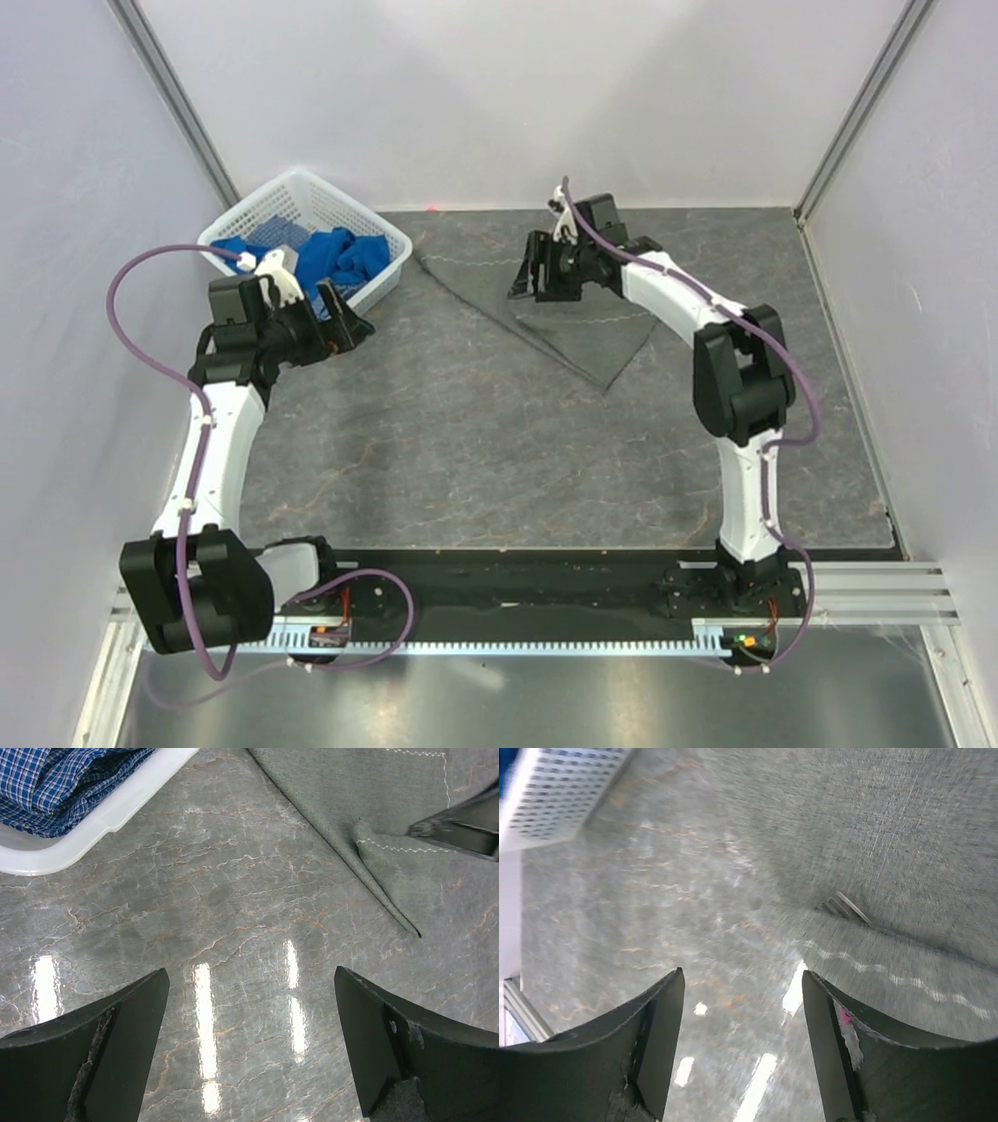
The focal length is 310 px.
### For alignment with the fork located at <855, 908>, what lateral step should the arm take?
right: 3.0 in

### Is the gripper going to be short of the napkin located at <889, 833> even after moving 1 in in the direction it points? Reply YES or NO.
YES

### In order to align with the napkin located at <889, 833>, should the arm translate left or right?
right

